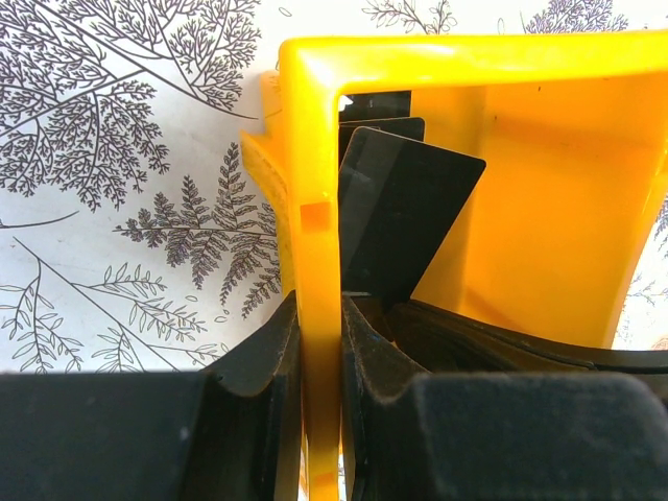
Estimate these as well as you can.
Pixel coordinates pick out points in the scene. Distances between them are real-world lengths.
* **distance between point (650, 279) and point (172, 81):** 33 cm
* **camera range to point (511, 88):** 17 cm
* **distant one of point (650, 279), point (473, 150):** point (650, 279)
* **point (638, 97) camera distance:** 12 cm
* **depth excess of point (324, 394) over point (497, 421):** 8 cm
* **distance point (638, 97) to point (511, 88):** 5 cm
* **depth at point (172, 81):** 14 cm
